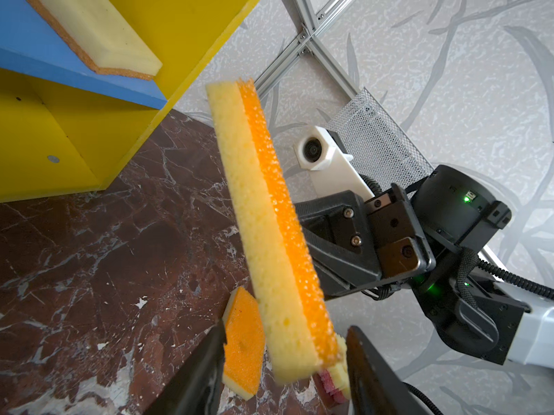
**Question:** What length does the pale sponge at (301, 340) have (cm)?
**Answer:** 11.0 cm

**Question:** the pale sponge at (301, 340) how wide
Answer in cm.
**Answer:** 2.1 cm

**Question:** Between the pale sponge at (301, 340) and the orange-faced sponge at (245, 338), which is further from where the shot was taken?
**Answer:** the orange-faced sponge

